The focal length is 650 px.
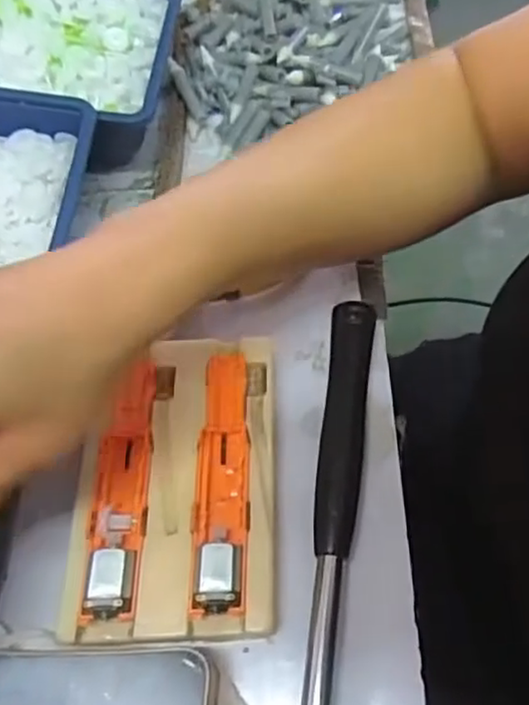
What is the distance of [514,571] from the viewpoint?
0.43m

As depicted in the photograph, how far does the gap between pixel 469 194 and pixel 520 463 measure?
0.676 ft

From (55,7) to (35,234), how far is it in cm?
17.7

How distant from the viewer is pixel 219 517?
0.30 metres

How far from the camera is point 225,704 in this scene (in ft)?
0.93

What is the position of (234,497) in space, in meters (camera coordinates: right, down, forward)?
(-0.012, 0.065, 0.307)

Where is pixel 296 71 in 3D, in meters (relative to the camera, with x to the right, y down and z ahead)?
(0.023, -0.189, 0.418)

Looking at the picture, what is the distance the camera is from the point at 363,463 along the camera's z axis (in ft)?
1.07

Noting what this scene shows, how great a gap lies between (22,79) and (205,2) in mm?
165

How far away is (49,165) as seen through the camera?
14.33 inches

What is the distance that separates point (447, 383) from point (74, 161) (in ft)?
0.93

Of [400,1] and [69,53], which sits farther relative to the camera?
[400,1]

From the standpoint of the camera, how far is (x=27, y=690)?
28.3 cm

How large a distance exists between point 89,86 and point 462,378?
12.35 inches

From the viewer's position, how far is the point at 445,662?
1.382 feet

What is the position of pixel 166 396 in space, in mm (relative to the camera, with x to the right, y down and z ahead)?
(-46, 20, 333)

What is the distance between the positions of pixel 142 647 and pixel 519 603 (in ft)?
0.86

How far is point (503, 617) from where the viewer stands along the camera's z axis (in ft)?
1.39

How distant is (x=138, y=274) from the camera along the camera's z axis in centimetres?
23.5
